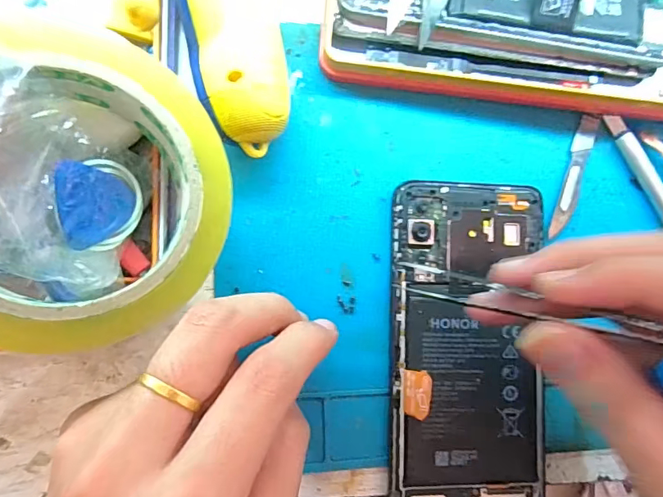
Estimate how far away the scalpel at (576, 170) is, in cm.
22.4
